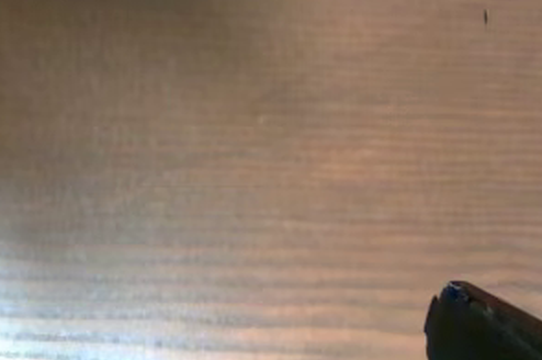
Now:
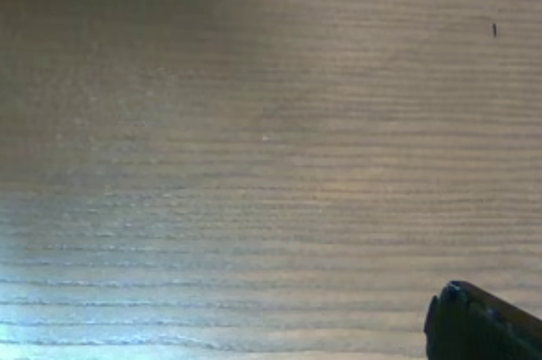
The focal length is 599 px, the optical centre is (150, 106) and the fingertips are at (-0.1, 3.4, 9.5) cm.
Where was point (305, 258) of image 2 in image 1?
[301, 236]
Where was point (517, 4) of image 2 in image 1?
out of view
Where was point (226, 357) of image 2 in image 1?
[224, 331]
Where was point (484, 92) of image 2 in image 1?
[475, 77]
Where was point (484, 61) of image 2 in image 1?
[475, 47]
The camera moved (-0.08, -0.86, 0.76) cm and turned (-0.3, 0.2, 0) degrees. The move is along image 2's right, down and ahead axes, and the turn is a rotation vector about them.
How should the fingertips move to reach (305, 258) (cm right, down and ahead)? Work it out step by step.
Match in image 1: (301, 236)
Lens distortion: small
With the camera's turn undone = (301, 236) rotated by (0.3, -0.2, 0) degrees = (299, 233)
Parallax in y = 233 − 258 = -25 px
Pixels from centre = 233 − 106 = 127 px
Depth = (focal length × move down − pixels from centre × move ahead) / parallax = (599 × (-0.86) − 127 × 0.76) / (-25) = (-515.14 − 96.52) / (-25) = -611.66 / (-25) = 24.5 cm
Right of the camera = (x − centre x) × depth / focal length = (305 − 150) × 24.5 / 599 = 6.3 cm
Down from the camera = (y − centre y) × depth / focal length = (258 − 106) × 24.5 / 599 = 6.2 cm
From the fingertips = (right, down, depth) − fingertips = (6.3, 6.2, 24.5) − (-0.1, 3.4, 9.5) = (6.4, 2.8, 15.0) cm
Between the fingers? no
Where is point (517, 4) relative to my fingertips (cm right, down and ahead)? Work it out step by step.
Match in image 1: out of view, so can't triangulate
Estimated depth ≈ 26.2 cm
Right of the camera ≈ 16.2 cm
Down from the camera ≈ -4.5 cm
From the fingertips = (right, down, depth) − fingertips = (16.2, -4.5, 26.2) − (-0.1, 3.4, 9.5) = (16.3, -7.9, 16.7) cm
Between the fingers? no
